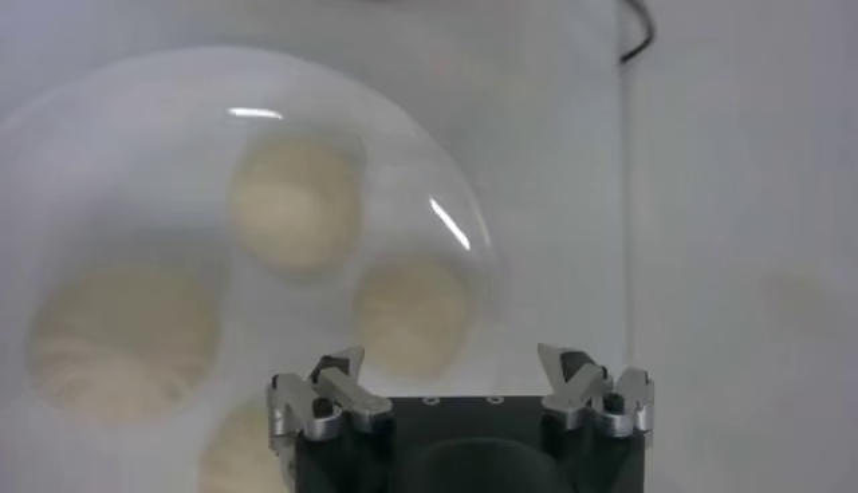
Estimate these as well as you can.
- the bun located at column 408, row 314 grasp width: 8.4 centimetres
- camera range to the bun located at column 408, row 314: 30.9 centimetres
